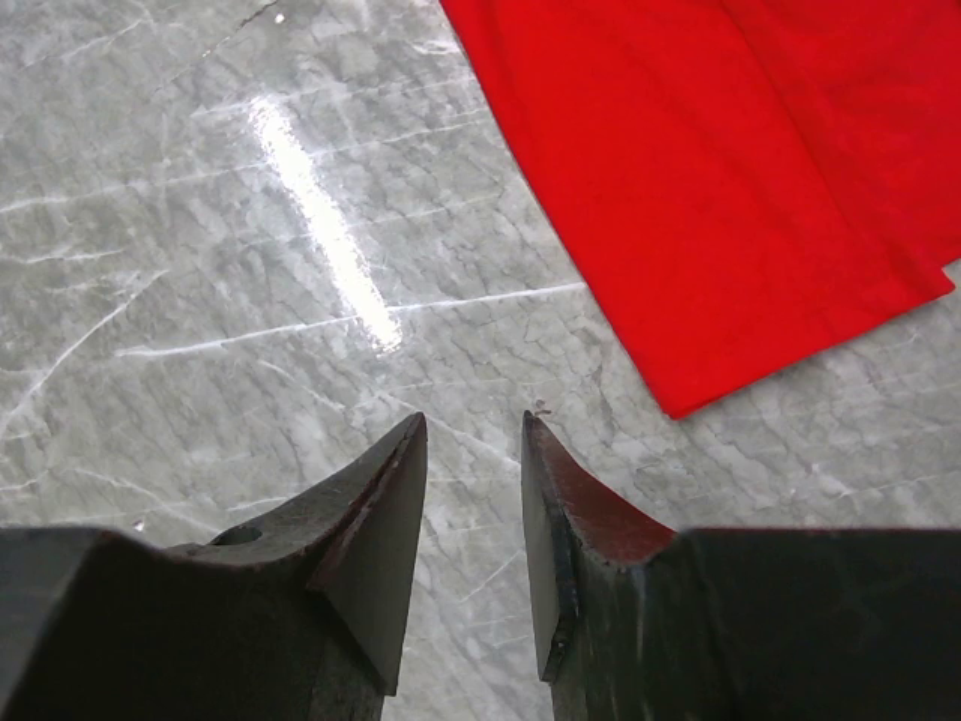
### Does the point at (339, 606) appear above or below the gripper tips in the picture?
below

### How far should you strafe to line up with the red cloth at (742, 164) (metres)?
right 0.101 m

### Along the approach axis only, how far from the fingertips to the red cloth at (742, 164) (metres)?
0.122 m

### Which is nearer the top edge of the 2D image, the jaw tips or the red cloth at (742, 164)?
the red cloth at (742, 164)

